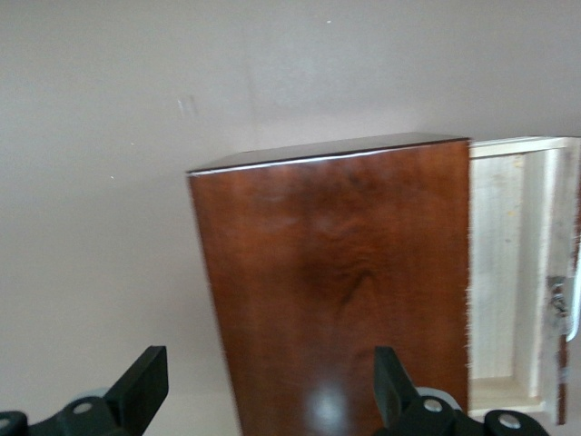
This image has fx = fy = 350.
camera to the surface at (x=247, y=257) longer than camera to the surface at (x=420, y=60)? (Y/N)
N
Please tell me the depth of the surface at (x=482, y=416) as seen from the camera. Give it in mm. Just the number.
428
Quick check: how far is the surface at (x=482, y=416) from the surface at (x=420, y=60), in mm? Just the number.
464
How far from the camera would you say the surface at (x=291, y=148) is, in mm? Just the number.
460
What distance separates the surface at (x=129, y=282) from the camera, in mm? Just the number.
588
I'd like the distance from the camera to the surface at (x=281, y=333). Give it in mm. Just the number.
362
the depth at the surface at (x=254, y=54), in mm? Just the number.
485
